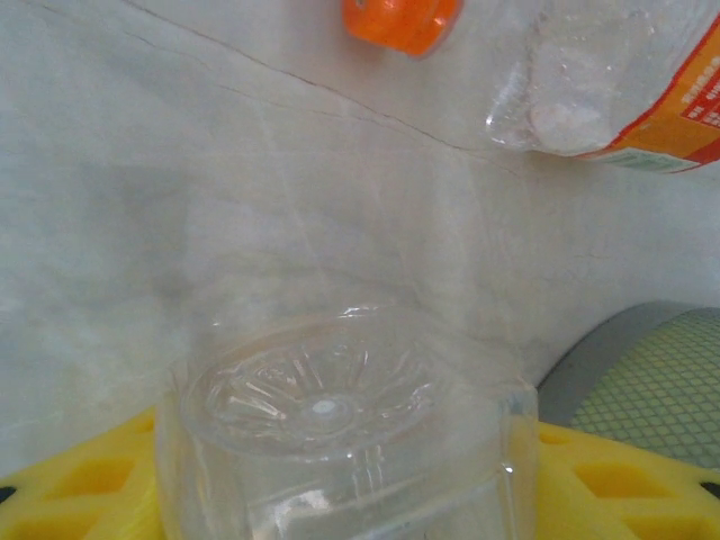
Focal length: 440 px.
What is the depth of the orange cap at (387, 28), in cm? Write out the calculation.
True size ≈ 2.4 cm
Opposite edges: (344, 28), (449, 28)
Size in pixels = 449 - 344 = 105 px
Depth = focal length · true size / size in pixels = 440 · 2.4 / 105 = 10.1 cm
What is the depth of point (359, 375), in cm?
11.3
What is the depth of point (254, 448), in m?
0.077
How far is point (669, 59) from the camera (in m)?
0.098
